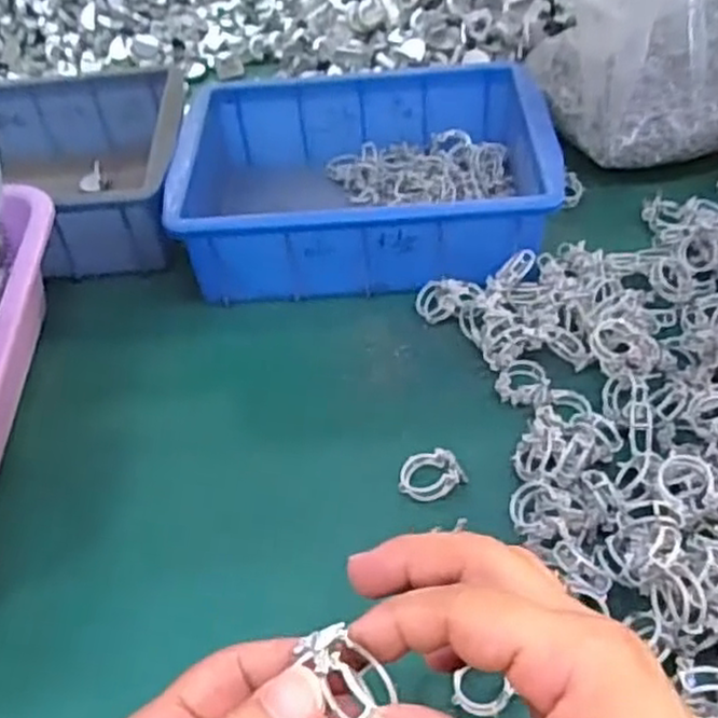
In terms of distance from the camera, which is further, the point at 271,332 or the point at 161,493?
the point at 271,332

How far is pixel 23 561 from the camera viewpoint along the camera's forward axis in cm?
39.3

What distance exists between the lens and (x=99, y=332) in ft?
1.650

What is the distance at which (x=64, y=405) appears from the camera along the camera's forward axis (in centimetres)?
45.7

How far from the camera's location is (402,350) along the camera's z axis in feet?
1.545

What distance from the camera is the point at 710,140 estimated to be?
0.528m

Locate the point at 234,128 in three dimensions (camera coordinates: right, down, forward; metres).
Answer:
(-0.094, -0.175, 0.582)

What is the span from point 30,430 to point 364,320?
21.1 centimetres

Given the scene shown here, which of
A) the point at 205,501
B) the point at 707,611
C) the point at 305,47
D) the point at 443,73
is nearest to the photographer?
the point at 707,611

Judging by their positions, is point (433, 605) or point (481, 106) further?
point (481, 106)

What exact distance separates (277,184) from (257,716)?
449mm

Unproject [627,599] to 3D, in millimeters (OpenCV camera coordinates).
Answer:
(120, 108, 343)

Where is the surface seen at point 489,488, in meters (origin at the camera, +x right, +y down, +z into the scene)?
(0.067, 0.067, 0.393)

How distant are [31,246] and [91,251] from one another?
0.082 metres

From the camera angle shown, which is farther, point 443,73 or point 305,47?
point 305,47

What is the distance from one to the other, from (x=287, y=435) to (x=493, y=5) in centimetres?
44.1

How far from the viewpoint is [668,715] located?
18.9cm

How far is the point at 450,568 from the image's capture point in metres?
0.240

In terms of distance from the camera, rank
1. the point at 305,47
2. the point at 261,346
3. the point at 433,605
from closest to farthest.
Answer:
the point at 433,605
the point at 261,346
the point at 305,47

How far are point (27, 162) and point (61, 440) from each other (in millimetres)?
323

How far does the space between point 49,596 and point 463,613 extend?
255mm

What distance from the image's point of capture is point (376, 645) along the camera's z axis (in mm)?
223

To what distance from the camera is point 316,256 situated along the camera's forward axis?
476 mm
